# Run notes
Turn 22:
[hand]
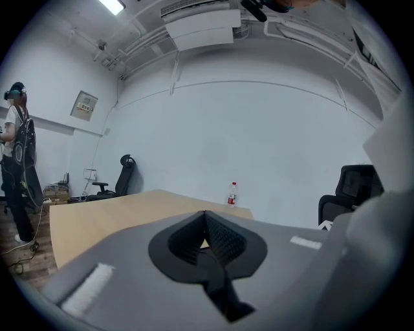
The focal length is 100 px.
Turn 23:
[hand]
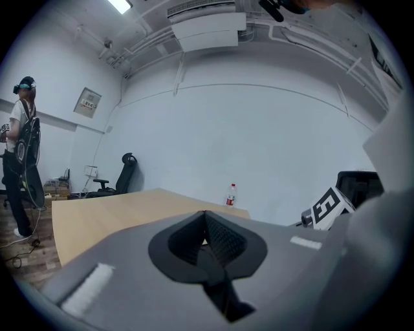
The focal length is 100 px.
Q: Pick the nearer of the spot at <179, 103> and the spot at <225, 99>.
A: The spot at <225, 99>
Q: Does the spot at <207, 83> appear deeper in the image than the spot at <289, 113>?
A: Yes
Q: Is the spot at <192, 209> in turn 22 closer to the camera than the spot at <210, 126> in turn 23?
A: Yes
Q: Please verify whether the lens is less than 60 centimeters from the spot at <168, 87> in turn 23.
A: No
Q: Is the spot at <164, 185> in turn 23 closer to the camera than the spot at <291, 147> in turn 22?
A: No
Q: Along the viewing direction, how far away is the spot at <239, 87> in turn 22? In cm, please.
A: About 96.4 centimeters
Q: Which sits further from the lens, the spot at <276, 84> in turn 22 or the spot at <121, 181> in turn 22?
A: The spot at <121, 181> in turn 22
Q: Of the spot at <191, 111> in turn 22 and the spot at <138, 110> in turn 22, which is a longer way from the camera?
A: The spot at <138, 110> in turn 22
